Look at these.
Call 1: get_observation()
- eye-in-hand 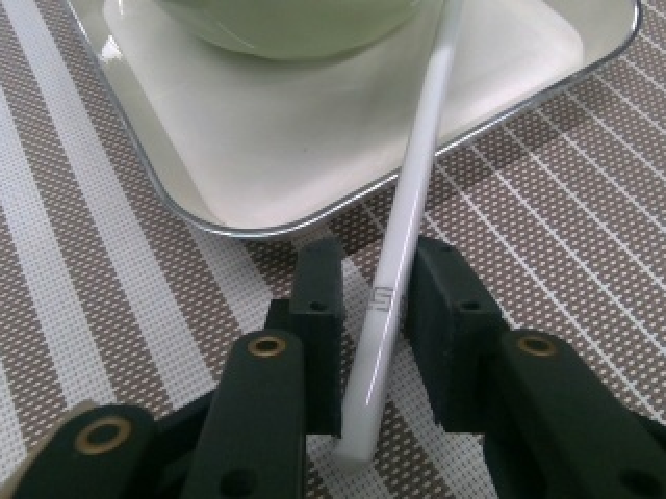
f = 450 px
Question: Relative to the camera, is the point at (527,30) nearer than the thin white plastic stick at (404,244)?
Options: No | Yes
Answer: No

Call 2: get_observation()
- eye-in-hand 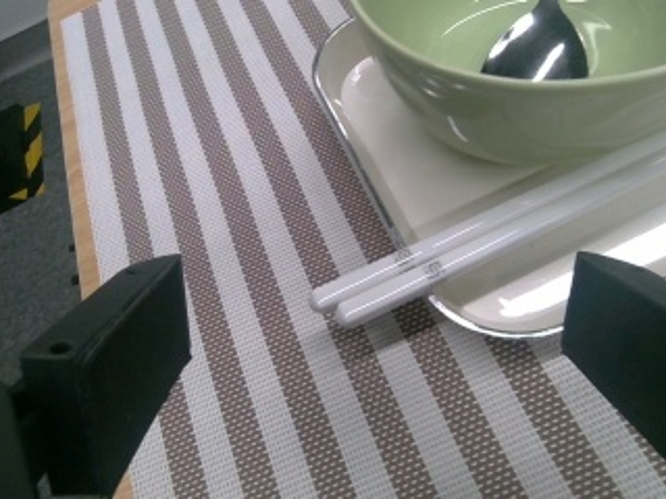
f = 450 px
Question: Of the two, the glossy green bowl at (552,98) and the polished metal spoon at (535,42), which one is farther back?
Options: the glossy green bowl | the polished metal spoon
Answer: the polished metal spoon

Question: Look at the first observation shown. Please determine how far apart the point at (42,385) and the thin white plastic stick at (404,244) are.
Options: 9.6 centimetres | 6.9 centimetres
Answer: 9.6 centimetres

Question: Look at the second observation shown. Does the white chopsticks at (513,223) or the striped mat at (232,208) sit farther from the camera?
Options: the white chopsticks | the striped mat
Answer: the striped mat

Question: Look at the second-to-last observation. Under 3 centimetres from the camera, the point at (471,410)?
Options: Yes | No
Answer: No

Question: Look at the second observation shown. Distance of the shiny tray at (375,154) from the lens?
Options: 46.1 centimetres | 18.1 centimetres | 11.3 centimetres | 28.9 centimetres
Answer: 18.1 centimetres

